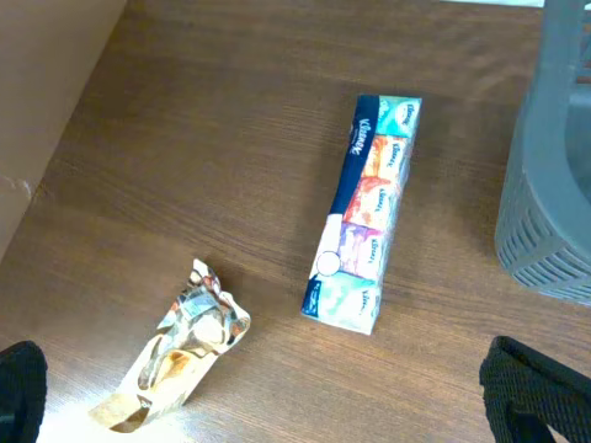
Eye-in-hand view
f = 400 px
Find the depth of point column 579, row 266. Answer: 0.244 m.
Would you say point column 136, row 196 lies more than 0.9 m from where the camera is? Answer: No.
Which of point column 574, row 133 and point column 186, row 187 is the camera farther from? Answer: Point column 186, row 187.
Tell me how far into the scene point column 472, row 199 sits, measured from the camera. Answer: 0.471 m.
